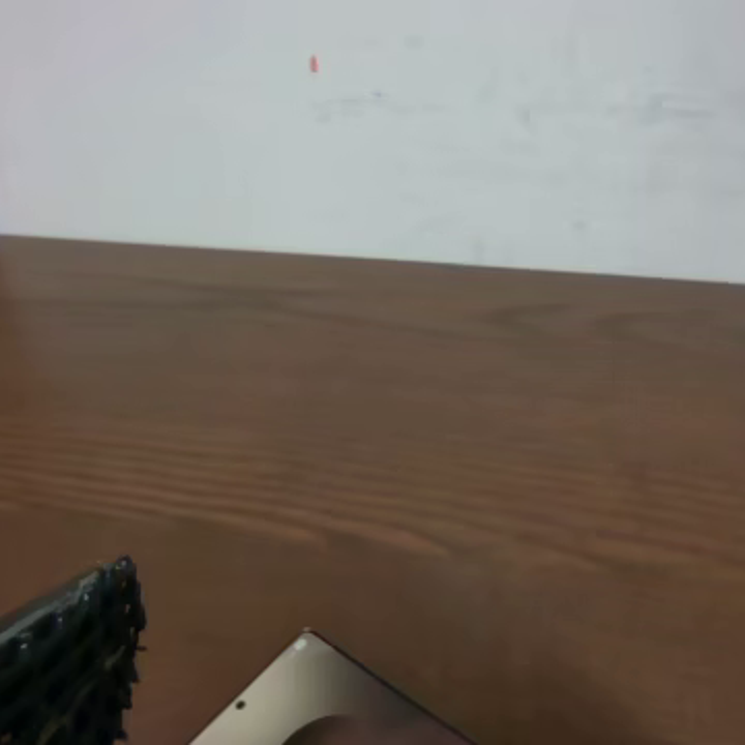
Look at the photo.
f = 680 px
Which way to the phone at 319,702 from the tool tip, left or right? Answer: Left, judging by the image.
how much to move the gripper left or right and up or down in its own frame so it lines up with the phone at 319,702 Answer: Move 5.5 cm left and 14.5 cm down.
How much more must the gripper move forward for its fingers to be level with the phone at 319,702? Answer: The phone at 319,702: 9.7 cm.
